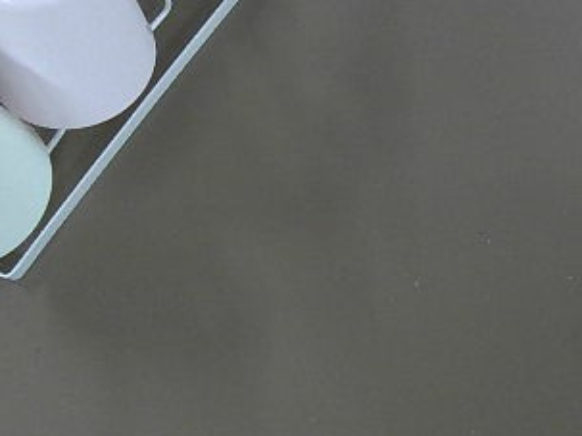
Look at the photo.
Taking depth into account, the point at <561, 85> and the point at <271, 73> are 0.164 metres apart.
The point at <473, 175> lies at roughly 0.487 metres from the camera.
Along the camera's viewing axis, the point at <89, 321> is 0.482 metres out.
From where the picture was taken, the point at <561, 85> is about 0.494 metres away.
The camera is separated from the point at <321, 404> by 0.469 metres.
